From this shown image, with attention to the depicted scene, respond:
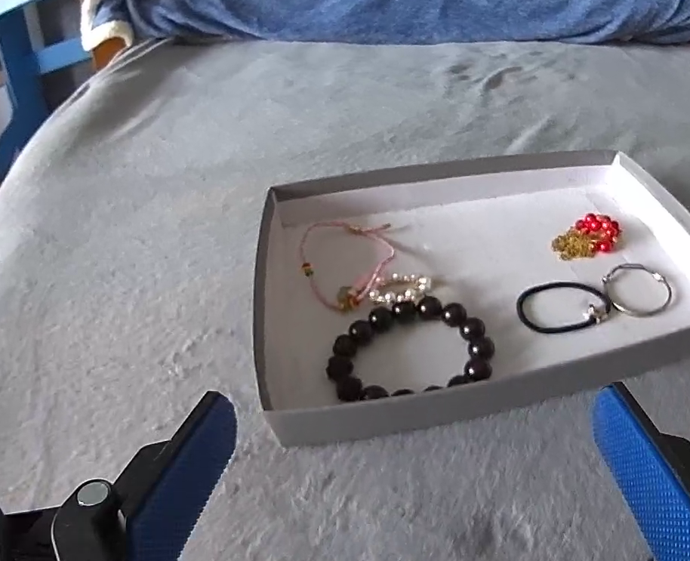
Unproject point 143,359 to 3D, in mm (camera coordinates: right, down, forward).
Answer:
(-128, 49, 272)

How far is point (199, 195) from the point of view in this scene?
1.330 ft

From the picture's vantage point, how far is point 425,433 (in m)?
0.220

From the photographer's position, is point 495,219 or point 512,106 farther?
point 512,106

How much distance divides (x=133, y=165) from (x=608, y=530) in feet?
1.691

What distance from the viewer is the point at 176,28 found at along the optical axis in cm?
77.6

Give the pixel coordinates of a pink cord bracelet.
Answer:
[340, 259]

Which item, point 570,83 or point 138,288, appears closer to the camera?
point 138,288

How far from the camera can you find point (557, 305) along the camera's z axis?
266 mm

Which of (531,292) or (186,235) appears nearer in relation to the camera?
(531,292)

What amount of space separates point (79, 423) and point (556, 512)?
0.861 ft

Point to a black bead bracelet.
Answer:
(408,349)

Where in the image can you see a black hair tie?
(560, 308)

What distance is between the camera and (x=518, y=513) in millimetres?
181

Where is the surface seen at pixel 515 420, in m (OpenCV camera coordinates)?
(0.084, 0.072, 0.217)

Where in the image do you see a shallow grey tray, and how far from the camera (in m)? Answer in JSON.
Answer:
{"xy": [492, 406], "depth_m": 0.213}

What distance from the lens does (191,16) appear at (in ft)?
2.521

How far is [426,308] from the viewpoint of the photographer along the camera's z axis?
26.6 cm

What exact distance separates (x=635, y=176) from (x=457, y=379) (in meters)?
0.241

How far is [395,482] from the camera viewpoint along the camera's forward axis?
20.3 centimetres

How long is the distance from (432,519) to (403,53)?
70.4cm
